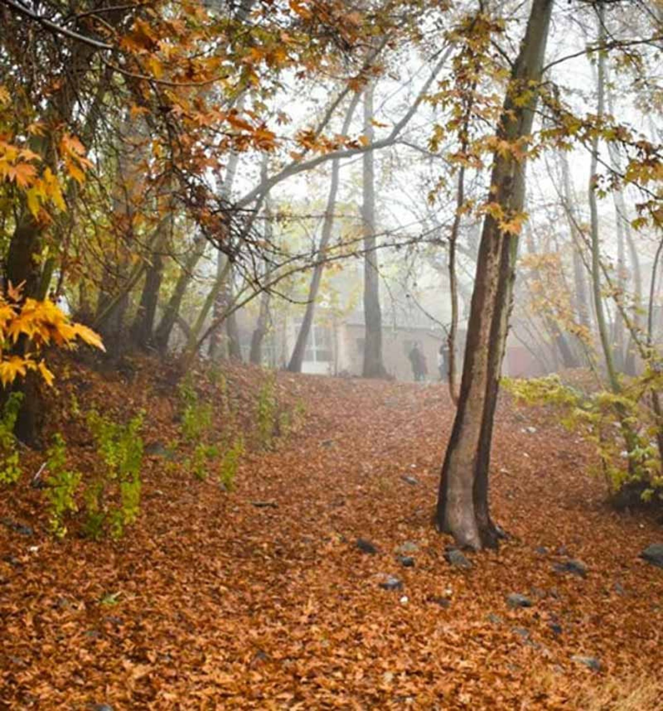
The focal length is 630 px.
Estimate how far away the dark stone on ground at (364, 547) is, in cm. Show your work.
Opposite edges: (355, 543), (377, 551)
Actual size ≈ 24.3 cm
Size in pixels = √((377 - 355)² + (551 - 543)²) = 23 px
Distance from the camera = focal length · actual size / size in pixels = 630 · 24.3 / 23 = 665.6 cm
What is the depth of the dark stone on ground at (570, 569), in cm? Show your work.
Opposite edges: (554, 562), (587, 571)
Actual size ≈ 36.5 cm
Size in pixels = √((587 - 554)² + (571 - 562)²) = 34 px
Distance from the camera = focal length · actual size / size in pixels = 630 · 36.5 / 34 = 676.3 cm
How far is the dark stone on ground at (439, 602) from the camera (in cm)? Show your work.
Opposite edges: (428, 597), (449, 606)
Actual size ≈ 20.2 cm
Size in pixels = √((449 - 428)² + (606 - 597)²) = 23 px
Distance from the camera = focal length · actual size / size in pixels = 630 · 20.2 / 23 = 553.3 cm
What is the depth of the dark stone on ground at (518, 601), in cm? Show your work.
Opposite edges: (506, 601), (532, 601)
Actual size ≈ 23.7 cm
Size in pixels = 532 - 506 = 26 px
Distance from the camera = focal length · actual size / size in pixels = 630 · 23.7 / 26 = 574.3 cm
